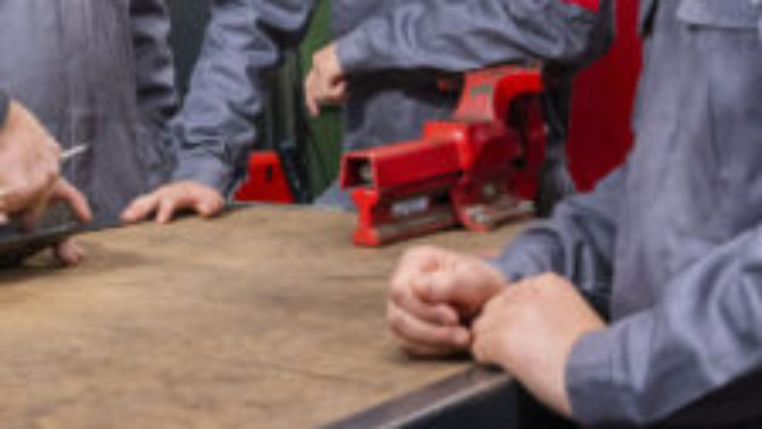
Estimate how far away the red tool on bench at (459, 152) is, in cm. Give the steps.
Edge pixels: (341, 158), (544, 157)
Real size ≈ 23.5 cm
Size in pixels = √((544 − 341)² + (158 − 157)²) = 203 px
Focal length ≈ 1680 px
Distance = focal length × real size ÷ size in pixels = 1680 × 23.5 ÷ 203 = 194.5 cm
